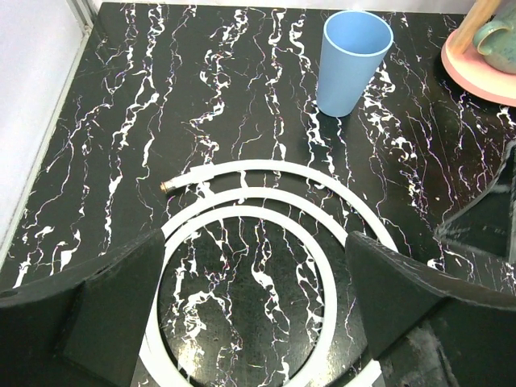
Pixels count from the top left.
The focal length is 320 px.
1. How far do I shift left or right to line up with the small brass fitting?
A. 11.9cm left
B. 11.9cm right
A
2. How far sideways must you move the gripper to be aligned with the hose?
1.1cm right.
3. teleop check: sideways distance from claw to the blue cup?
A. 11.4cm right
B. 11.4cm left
A
